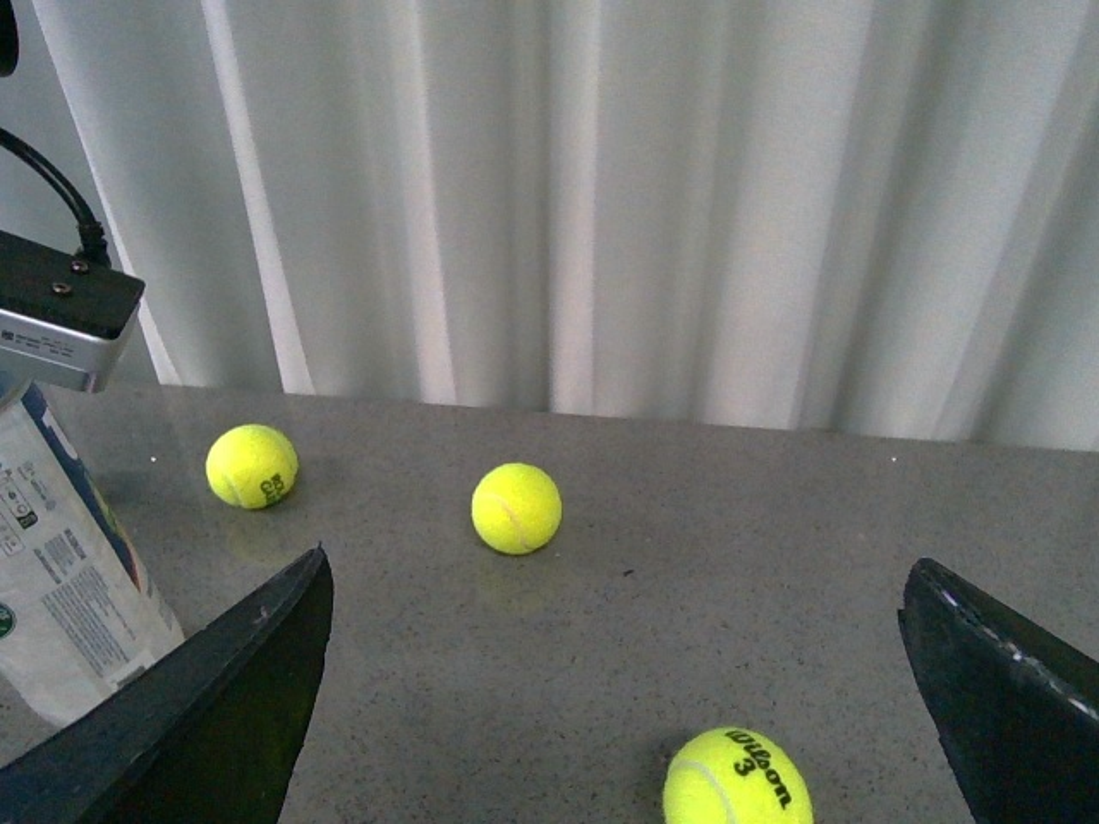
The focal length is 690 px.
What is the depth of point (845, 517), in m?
0.576
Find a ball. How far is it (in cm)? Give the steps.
Pixel: (737, 780)
Edges: (667, 775), (801, 775)
Span in the image = 801 - 667 = 134 px
Actual span ≈ 6.3 cm
Depth = focal length · actual span / span in the image = 690 · 6.3 / 134 = 32.4 cm
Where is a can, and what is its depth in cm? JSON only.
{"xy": [69, 603], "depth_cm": 31.2}
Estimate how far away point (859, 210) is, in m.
0.606
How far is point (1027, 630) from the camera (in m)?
0.081
